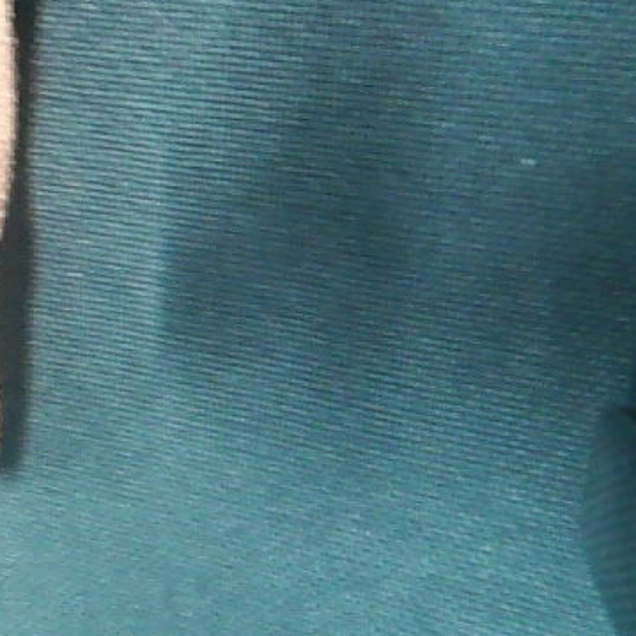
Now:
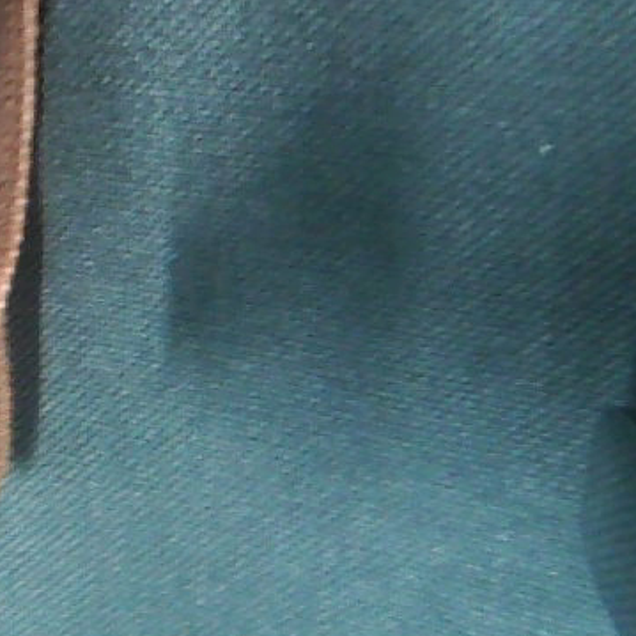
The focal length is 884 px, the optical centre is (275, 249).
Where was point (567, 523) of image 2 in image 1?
[552, 534]
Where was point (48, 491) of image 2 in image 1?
[35, 504]
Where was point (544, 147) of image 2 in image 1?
[527, 162]
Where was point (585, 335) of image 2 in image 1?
[568, 348]
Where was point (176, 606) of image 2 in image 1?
[163, 618]
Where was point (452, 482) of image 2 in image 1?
[438, 494]
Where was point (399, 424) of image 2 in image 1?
[385, 436]
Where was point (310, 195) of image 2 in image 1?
[296, 208]
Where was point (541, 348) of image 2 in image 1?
[525, 360]
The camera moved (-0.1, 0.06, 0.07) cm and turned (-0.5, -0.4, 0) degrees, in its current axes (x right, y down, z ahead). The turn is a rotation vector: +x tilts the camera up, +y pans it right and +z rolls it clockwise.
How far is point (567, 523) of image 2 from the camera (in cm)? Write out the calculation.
In image 1: (552, 534)
Lens distortion: small
Without the rotation = (552, 534) rotated by (0.5, 0.4, 0) degrees = (558, 526)
Parallax in x = 558 - 567 = -9 px, too small to triangulate
Depth by eye ≈ 11.9 cm
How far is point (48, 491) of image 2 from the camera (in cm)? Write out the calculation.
In image 1: (35, 504)
Lens distortion: small
Without the rotation = (35, 504) rotated by (0.5, 0.4, 0) degrees = (42, 495)
Parallax in x = 42 - 48 = -6 px, too small to triangulate
Depth by eye ≈ 14.4 cm
